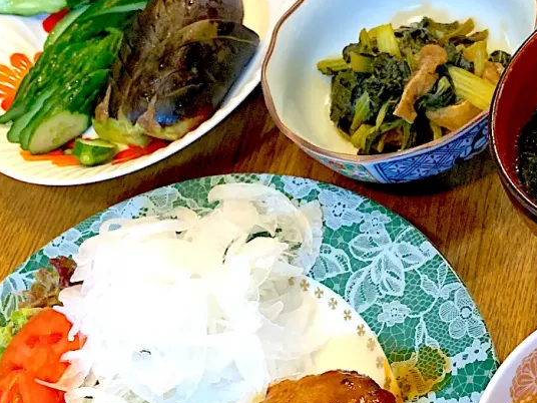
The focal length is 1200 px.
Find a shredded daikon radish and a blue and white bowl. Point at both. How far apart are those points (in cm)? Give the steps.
Shredded daikon radish: at (191, 311), depth: about 47.6 cm
Blue and white bowl: at (396, 3), depth: about 52.1 cm
Gap across the image: about 15.6 cm
Depth gap = 52.1 - 47.6 = 4.5 cm
Straight-line distance = sqrt(gap across the image^2 + depth gap^2) = sqrt(15.6^2 + 4.5^2) = 16.2 cm
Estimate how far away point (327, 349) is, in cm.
47.1
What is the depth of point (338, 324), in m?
0.47
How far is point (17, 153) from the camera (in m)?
0.54
